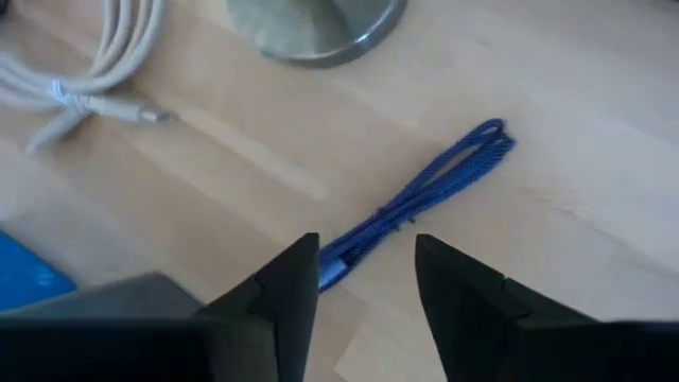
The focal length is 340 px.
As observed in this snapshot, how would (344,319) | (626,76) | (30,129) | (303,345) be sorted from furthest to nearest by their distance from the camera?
(30,129), (344,319), (626,76), (303,345)

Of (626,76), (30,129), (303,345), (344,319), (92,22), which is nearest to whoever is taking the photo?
(303,345)

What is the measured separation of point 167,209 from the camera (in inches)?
8.65

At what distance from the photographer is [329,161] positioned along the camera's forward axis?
0.624 feet

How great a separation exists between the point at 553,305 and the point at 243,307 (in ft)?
0.188

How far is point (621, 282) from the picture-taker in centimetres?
16.0

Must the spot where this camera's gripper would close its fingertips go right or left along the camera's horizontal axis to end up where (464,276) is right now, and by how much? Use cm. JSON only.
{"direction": "right", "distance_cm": 1.7}

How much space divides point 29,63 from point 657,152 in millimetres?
373

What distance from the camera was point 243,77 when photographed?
19.9cm

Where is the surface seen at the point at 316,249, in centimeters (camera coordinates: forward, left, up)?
(9.5, 0.6, -1.7)

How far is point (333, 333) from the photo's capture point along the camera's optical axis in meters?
0.198

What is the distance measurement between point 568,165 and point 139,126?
0.244 metres

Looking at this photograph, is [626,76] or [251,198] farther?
[251,198]

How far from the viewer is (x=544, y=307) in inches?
2.50

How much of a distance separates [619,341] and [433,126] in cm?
14.5

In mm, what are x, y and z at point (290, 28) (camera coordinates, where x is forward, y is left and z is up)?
(170, 24, 80)

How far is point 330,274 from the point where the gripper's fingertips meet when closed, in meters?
0.084

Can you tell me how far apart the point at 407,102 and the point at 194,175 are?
134 mm

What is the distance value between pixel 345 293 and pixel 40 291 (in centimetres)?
19.9

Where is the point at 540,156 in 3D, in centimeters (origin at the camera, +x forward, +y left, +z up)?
(16.3, -9.6, 1.6)

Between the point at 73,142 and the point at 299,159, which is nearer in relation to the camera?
the point at 299,159

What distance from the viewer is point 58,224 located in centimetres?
24.4

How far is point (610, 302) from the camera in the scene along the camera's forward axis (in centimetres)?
16.1

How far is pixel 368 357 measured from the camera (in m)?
0.194

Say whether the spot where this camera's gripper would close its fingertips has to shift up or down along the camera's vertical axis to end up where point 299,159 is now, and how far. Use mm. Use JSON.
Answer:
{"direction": "up", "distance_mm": 35}

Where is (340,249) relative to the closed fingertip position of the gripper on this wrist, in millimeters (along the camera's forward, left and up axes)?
(74, 10, -14)
